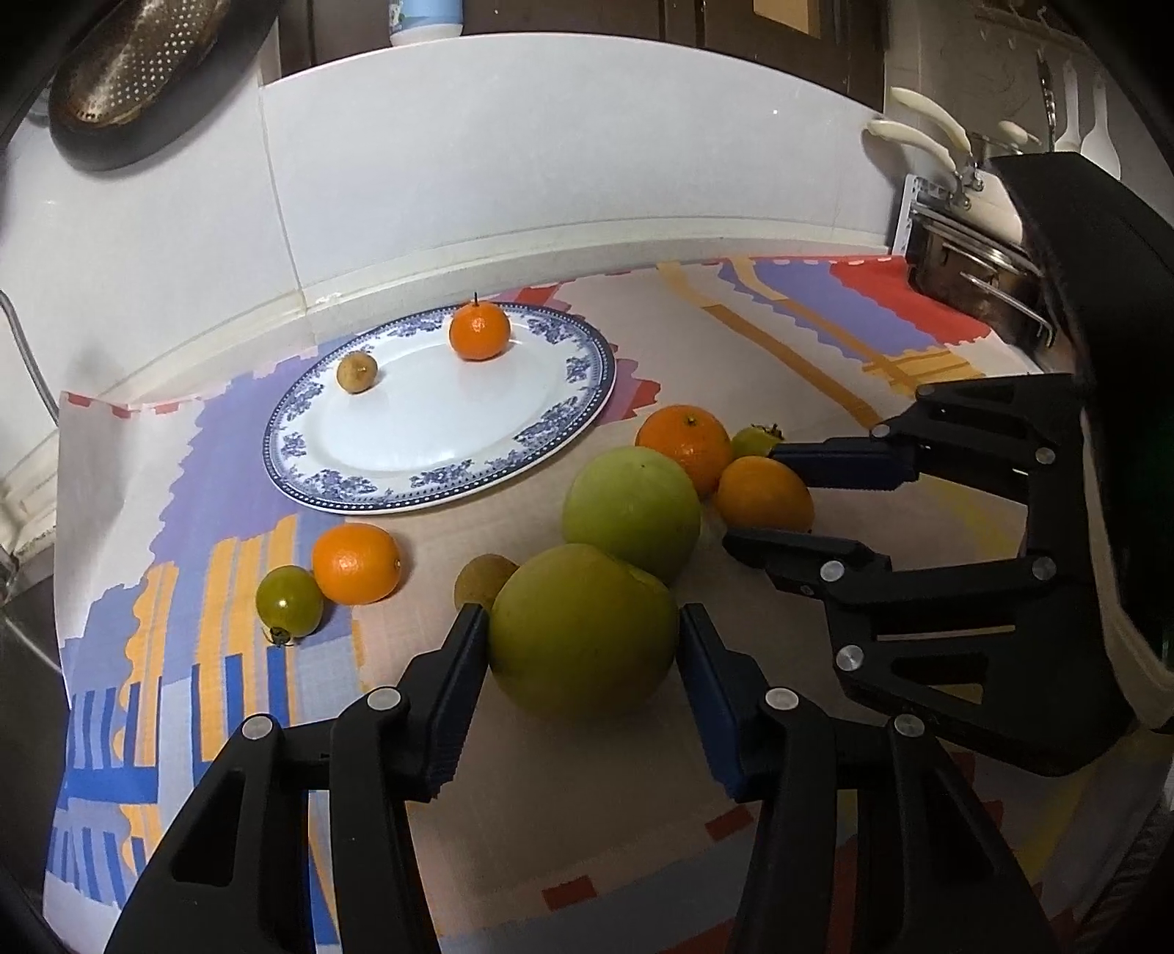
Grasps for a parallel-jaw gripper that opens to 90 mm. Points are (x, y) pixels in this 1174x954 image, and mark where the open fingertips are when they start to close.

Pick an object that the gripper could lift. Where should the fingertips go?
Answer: [[301, 558], [354, 647]]

